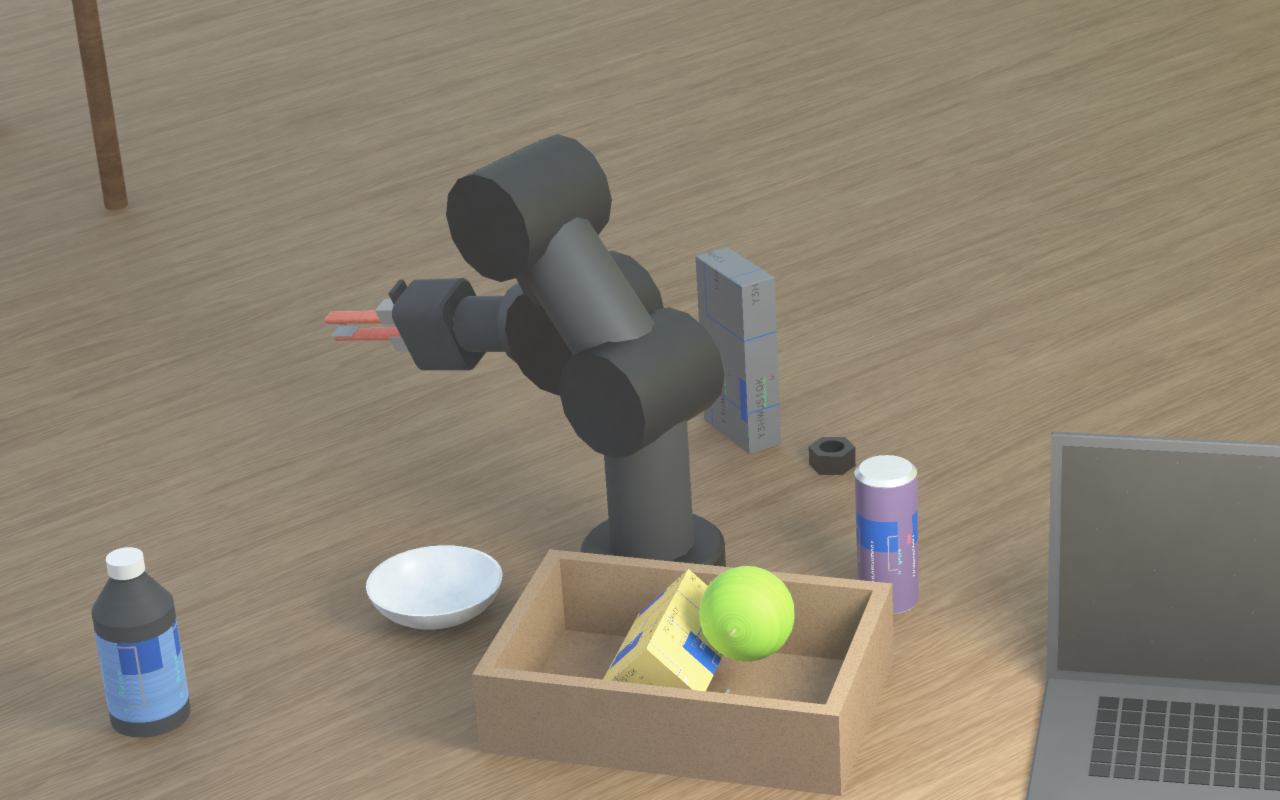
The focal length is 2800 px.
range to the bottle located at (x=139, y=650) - 2.28 m
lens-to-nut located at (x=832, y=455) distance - 2.64 m
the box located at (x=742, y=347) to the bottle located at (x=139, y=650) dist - 0.67 m
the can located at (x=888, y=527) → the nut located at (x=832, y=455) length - 0.27 m
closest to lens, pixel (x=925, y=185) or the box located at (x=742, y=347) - the box located at (x=742, y=347)
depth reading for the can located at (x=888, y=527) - 2.37 m
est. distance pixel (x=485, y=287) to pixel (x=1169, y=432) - 0.79 m
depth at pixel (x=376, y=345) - 2.96 m
